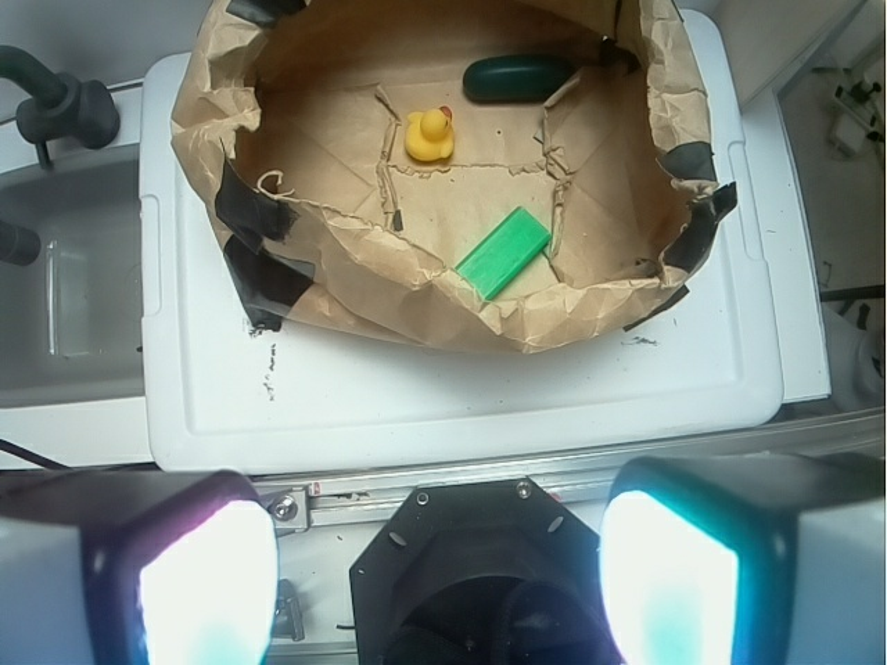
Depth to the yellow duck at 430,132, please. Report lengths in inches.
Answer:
approximately 11.2 inches
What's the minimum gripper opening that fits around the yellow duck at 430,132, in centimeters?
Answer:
approximately 3.1 centimeters
